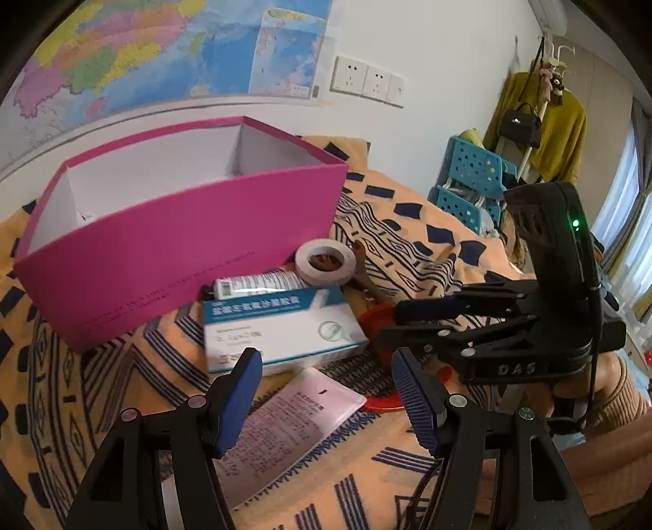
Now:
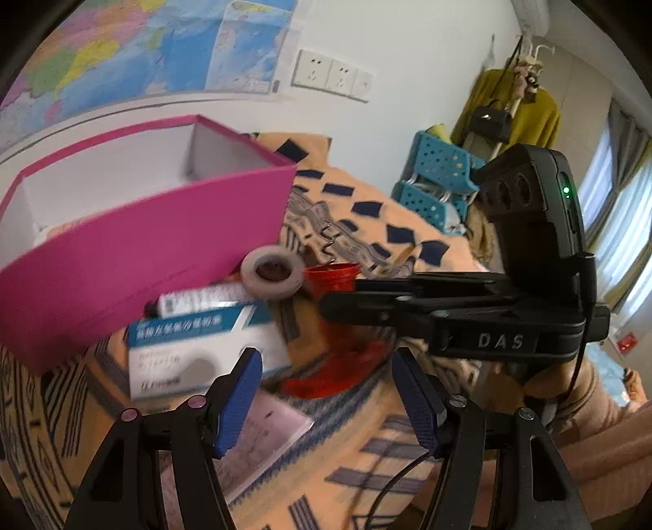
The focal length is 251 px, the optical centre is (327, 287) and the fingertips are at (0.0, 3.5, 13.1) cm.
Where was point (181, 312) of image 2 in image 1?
[238, 295]
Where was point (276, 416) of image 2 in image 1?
[329, 394]
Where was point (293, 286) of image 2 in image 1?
[345, 276]
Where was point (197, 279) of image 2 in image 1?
[252, 267]
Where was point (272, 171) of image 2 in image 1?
[324, 167]
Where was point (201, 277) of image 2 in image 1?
[256, 265]
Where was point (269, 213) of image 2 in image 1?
[321, 208]
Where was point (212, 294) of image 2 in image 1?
[268, 280]
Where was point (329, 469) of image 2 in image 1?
[377, 448]
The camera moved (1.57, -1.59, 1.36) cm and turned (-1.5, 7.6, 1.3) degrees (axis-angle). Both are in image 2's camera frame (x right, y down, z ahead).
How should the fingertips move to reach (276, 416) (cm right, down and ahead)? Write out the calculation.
Match in image 1: (329, 394)
Lens distortion: too large to triangulate
Depth ~ 14.3 cm
Right of the camera ~ -3.2 cm
Down from the camera ~ 8.3 cm
From the fingertips = (right, down, depth) - fingertips = (-3.2, 8.3, 14.3) - (0.0, 3.5, 13.1) = (-3.2, 4.8, 1.2) cm
Between the fingers? no
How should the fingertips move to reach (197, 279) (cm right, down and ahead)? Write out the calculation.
Match in image 1: (252, 267)
Lens distortion: large, but it has little effect on this depth
Corrected for the turn = (252, 267) rotated by (1.5, -7.6, -1.3) degrees = (213, 261)
Parallax in y = 261 - 279 = -18 px
Pixels from centre = 261 - 287 = -26 px
Depth = (focal length * move down - pixels from centre * move ahead) / parallax = (251 * (-1.59) - (-26) * 1.36) / (-18) = (-399.09 - (-35.36)) / (-18) = -363.73 / (-18) = 20.2 cm
Right of the camera ~ -11.5 cm
Down from the camera ~ -0.6 cm
From the fingertips = (right, down, depth) - fingertips = (-11.5, -0.6, 20.2) - (0.0, 3.5, 13.1) = (-11.5, -4.1, 7.1) cm
Between the fingers? no
